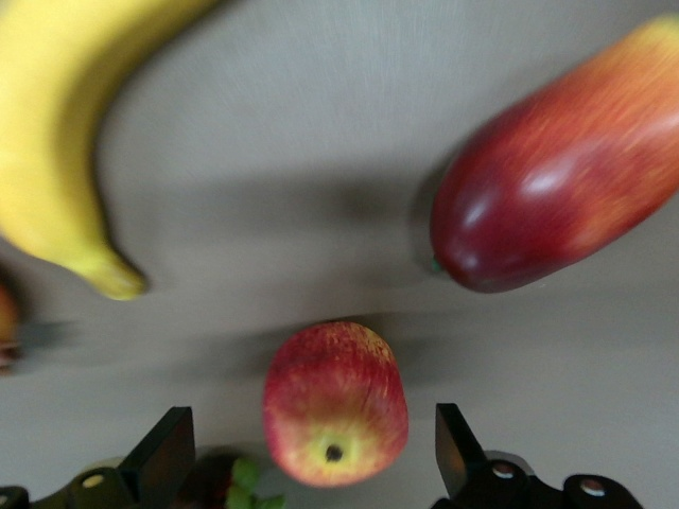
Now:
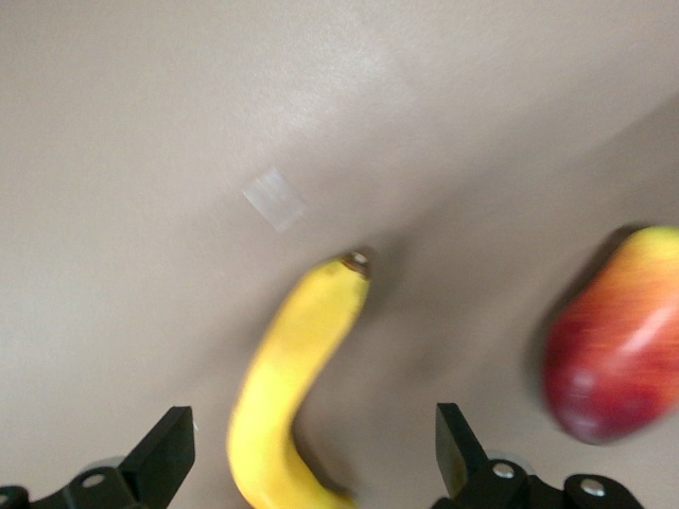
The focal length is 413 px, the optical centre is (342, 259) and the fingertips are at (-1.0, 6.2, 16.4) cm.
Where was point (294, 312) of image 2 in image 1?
out of view
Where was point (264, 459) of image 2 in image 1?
[7, 119]
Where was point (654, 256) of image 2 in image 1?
[646, 45]
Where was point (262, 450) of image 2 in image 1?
[8, 105]
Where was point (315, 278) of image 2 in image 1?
out of view
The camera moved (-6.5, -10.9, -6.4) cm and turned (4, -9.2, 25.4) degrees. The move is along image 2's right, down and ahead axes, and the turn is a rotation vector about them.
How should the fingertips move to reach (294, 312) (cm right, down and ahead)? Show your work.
Match in image 1: out of view, so can't triangulate
Depth ≈ 22.3 cm
Right of the camera = (x − centre x) × depth / focal length = (294 − 342) × 22.3 / 413 = -2.6 cm
Down from the camera = (y − centre y) × depth / focal length = (312 − 259) × 22.3 / 413 = 2.9 cm
Offset = (right, down, depth) − fingertips = (-2.6, 2.9, 22.3) − (-1.0, 6.2, 16.4) = (-1.6, -3.3, 5.9) cm
Between the fingers? no
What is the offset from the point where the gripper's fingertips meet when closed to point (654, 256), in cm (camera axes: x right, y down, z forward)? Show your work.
Match in image 1: (646, 45)
Lens distortion: small
Without the rotation = (646, 45) rotated by (-4, 9.2, -25.4) degrees = (610, -73)
Disparity in y = -73 − 256 = -329 px
Pixels from centre = -73 − 259 = -332 px
Depth = (focal length × move down − pixels from centre × move ahead) / disparity = (413 × (-10.9) − (-332) × (-6.4)) / (-329) = (-4501.7 − 2124.8) / (-329) = -6626.5 / (-329) = 20.1 cm
Right of the camera ≈ 15.4 cm
Down from the camera ≈ -0.1 cm
Offset = (right, down, depth) − fingertips = (15.4, -0.1, 20.1) − (-1.0, 6.2, 16.4) = (16.4, -6.3, 3.7) cm
Between the fingers? no
